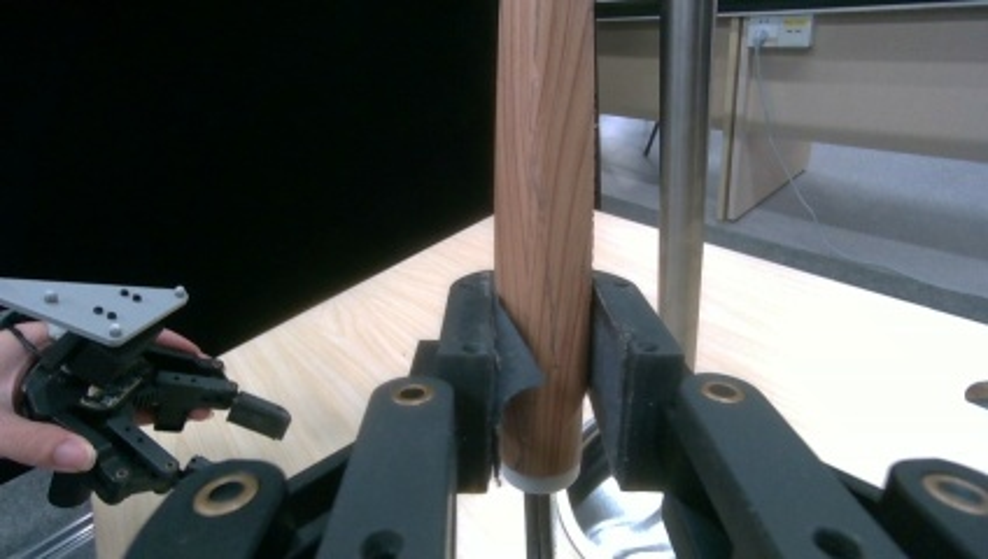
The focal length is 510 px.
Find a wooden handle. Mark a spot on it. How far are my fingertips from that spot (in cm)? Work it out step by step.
Where the fingertips would meet: pixel (533, 308), depth ≈ 11.2 cm
Wooden handle: pixel (541, 210), depth ≈ 8.9 cm
Forward = object depth - fingertip depth = 8.9 - 11.2 = -2.3 cm
Right of the fingertips ≈ 0.0 cm
Down from the fingertips ≈ -1.8 cm
Total distance = sqrt(forward^2 + right^2 + down^2) = sqrt((-2.3)^2 + 0.0^2 + (-1.8)^2) = 2.9 cm
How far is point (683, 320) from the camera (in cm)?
23.1
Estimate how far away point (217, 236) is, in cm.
112.5
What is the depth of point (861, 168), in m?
2.483
